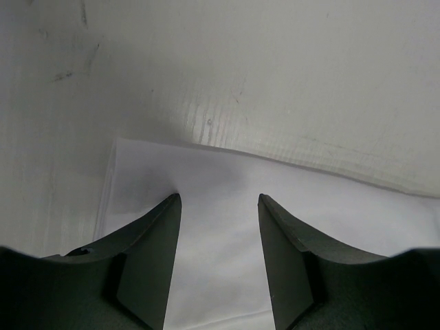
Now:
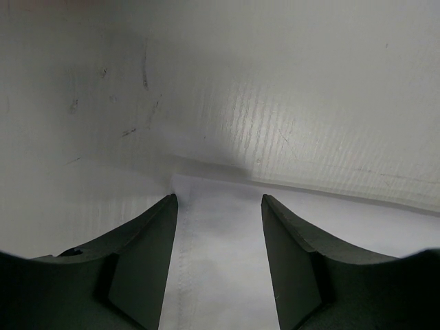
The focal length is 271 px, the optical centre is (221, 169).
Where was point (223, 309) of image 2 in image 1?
[173, 293]
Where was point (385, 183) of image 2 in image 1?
[328, 153]
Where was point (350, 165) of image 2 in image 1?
[298, 132]
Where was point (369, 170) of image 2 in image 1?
[314, 138]
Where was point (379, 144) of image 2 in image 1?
[322, 113]
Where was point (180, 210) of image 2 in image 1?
[124, 174]
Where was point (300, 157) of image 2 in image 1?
[250, 120]
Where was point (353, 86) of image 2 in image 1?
[298, 51]
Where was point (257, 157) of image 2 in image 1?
[208, 118]
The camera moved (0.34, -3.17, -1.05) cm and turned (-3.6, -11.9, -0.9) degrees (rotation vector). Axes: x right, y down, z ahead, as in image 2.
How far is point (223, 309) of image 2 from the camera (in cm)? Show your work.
Same point in image 1: (173, 293)
Lens distortion: small
With the camera's turn undone = (173, 293) rotated by (3.6, 11.9, 0.9) degrees = (229, 271)
Parallax in y = 271 - 309 = -38 px
Pixels from centre = 271 - 169 = 102 px
Depth = (focal length × move down - pixels from centre × move ahead) / parallax = (271 × (-3.17) - 102 × (-1.05)) / (-38) = (-859.07 - (-107.1)) / (-38) = -751.97 / (-38) = 19.8 cm
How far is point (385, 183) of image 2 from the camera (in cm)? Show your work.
Same point in image 1: (328, 153)
Lens distortion: small
With the camera's turn undone = (328, 153) rotated by (3.6, 11.9, 0.9) degrees = (401, 135)
Parallax in y = 135 - 183 = -48 px
Pixels from centre = 135 - 169 = -34 px
Depth = (focal length × move down - pixels from centre × move ahead) / parallax = (271 × (-3.17) - (-34) × (-1.05)) / (-48) = (-859.07 - 35.7) / (-48) = -894.77 / (-48) = 18.6 cm
